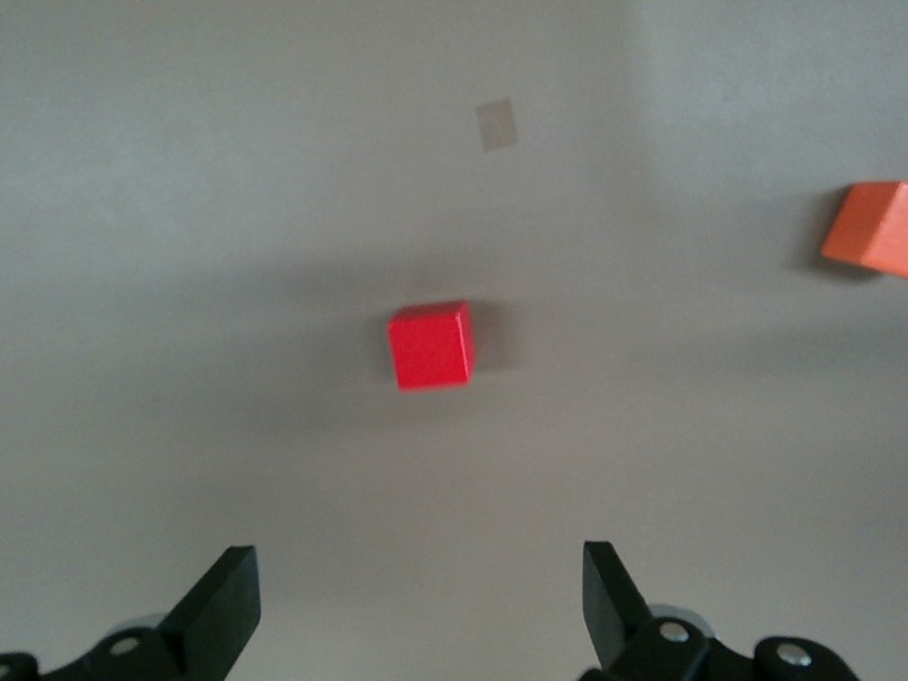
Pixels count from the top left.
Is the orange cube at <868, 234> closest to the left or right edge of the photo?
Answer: right
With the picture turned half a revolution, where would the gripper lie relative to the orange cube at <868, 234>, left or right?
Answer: right
